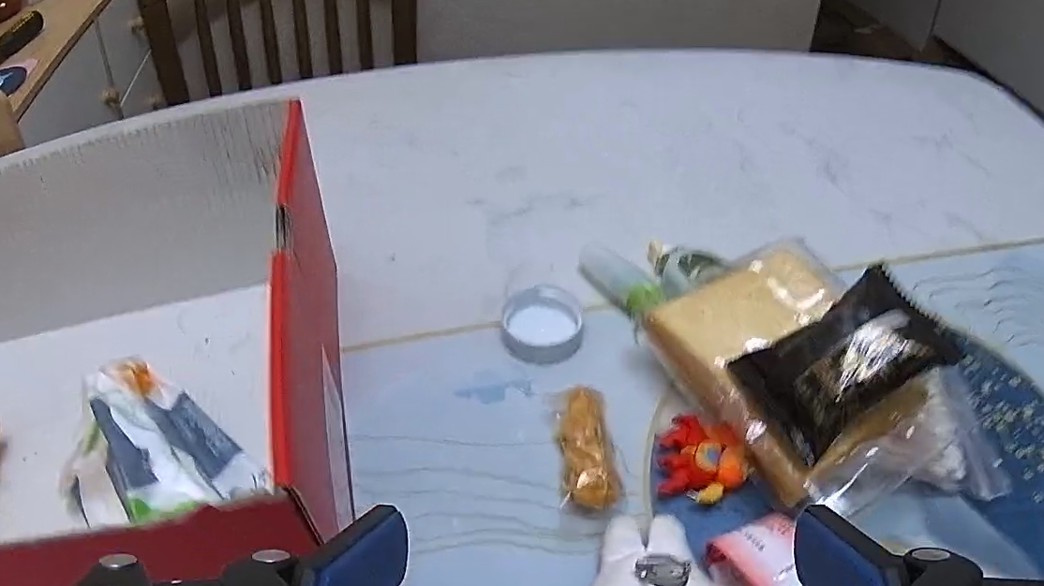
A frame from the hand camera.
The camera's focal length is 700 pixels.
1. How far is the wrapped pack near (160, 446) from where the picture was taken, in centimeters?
22.6 centimeters
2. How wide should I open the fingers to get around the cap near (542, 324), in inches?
1.6 inches
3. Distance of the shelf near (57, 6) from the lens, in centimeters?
65.2 centimeters
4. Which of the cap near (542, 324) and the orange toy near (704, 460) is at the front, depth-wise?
The orange toy
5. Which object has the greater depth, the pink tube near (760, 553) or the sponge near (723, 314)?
The sponge
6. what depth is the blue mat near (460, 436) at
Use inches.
11.8 inches
